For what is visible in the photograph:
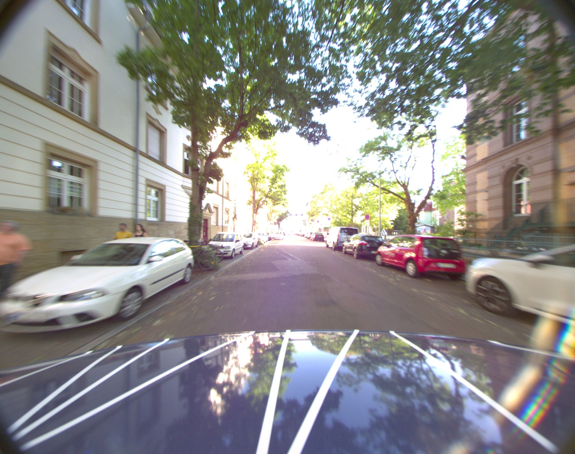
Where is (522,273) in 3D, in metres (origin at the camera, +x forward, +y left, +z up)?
(3.43, -3.98, -0.76)

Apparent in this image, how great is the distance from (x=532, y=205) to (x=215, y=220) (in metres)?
22.1

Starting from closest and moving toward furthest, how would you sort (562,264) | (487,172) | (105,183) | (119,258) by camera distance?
(562,264), (119,258), (105,183), (487,172)

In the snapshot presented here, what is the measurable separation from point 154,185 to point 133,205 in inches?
71.5

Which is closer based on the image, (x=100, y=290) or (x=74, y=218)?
(x=100, y=290)

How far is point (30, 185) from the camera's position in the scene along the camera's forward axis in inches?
209

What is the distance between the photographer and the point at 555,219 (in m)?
10.3

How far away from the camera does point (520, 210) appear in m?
10.7

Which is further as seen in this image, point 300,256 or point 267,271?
point 300,256

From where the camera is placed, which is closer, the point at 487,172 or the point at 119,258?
the point at 119,258

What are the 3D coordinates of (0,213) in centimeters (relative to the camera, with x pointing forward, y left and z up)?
(477, 681, 37)

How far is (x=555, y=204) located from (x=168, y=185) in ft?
67.2

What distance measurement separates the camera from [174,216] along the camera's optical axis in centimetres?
1199

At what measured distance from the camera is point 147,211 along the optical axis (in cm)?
1004

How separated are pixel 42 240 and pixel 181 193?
25.1 feet

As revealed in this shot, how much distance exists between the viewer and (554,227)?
9.14 metres

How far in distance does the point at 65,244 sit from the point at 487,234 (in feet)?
67.4

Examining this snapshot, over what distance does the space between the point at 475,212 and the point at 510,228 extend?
317 centimetres

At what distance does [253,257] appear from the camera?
518 inches

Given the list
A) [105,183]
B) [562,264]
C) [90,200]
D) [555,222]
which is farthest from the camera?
[555,222]

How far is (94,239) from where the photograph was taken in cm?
701

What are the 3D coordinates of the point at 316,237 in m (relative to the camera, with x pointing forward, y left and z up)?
(30.73, -4.22, -1.24)

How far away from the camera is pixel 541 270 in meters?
3.14
